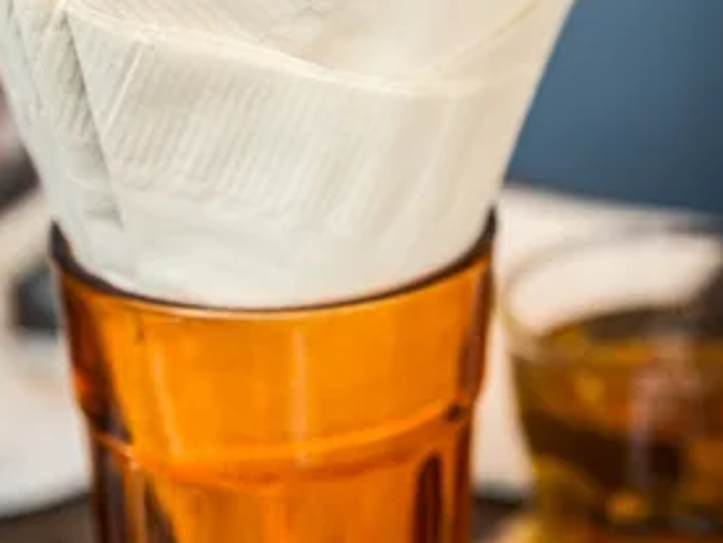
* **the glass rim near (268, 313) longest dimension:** 7.6 centimeters
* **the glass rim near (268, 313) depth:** 46.6 centimeters
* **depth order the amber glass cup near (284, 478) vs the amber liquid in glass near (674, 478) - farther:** the amber liquid in glass
